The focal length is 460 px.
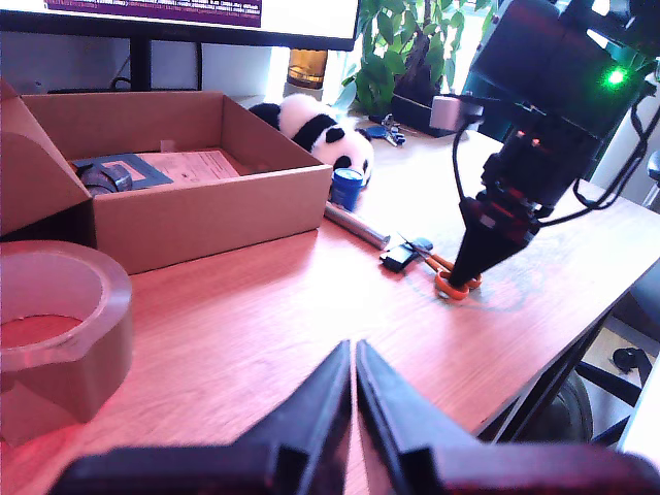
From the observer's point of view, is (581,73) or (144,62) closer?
(581,73)

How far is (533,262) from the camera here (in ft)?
1.636

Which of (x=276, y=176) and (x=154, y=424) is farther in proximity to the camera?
(x=276, y=176)

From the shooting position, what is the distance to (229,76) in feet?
2.467

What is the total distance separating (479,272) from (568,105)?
0.144 meters

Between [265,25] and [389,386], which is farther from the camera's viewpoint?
[265,25]

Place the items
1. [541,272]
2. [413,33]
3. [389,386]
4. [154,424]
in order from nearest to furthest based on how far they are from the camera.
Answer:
[389,386]
[154,424]
[541,272]
[413,33]

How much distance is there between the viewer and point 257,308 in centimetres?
34.7

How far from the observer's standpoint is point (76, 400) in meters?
0.235

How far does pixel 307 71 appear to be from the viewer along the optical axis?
74.6 centimetres

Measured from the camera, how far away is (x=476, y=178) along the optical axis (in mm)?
673

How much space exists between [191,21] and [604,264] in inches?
21.58

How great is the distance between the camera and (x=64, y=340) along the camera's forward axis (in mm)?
225

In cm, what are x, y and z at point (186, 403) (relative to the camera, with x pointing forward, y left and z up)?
(26.9, 8.9, -8.5)

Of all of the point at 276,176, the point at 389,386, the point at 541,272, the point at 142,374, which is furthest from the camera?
the point at 541,272

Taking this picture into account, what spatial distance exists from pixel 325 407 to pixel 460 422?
233mm

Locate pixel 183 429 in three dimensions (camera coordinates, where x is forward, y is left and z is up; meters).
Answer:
(0.255, 0.086, -0.094)

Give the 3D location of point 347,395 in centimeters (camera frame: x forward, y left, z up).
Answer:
(11.0, -0.1, -3.3)

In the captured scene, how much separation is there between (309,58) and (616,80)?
519 mm

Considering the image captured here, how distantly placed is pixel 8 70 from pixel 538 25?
592 mm

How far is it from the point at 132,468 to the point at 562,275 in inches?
19.76

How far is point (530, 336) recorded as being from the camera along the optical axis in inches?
15.33

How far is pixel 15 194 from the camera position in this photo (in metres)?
0.276
